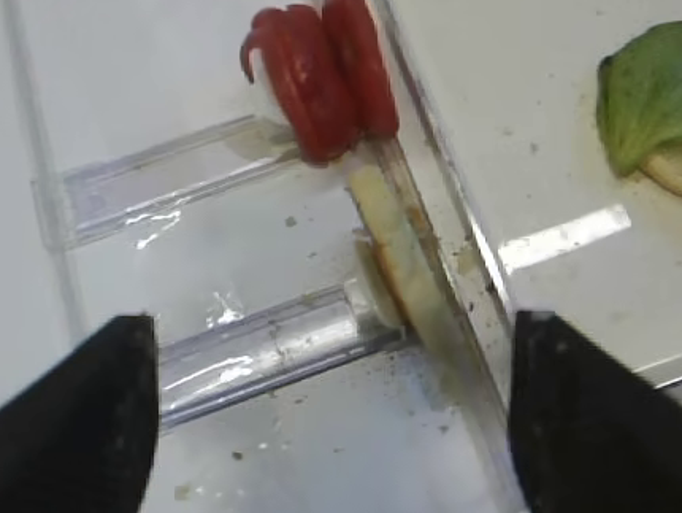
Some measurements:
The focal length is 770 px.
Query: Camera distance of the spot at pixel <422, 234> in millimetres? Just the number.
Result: 381
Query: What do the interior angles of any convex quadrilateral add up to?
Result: 360 degrees
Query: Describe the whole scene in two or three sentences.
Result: Two dark gripper fingers reach in from the bottom corners over a clear plastic container with raised bars. Inside it are glossy red pieces and a pale, bread-like slice standing on edge against the side. To the right, a green leafy piece rests on a pale surface, and crumbs are scattered around.
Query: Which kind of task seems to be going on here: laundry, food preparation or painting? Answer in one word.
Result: Food
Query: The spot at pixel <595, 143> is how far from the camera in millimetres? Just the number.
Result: 382
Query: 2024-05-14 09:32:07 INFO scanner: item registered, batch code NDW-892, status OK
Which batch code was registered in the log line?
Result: The registered batch code was NDW-892.
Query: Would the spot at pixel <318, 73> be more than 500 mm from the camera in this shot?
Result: No.
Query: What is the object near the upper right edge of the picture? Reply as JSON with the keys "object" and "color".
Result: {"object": "leafy piece resembling lettuce", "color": "green"}
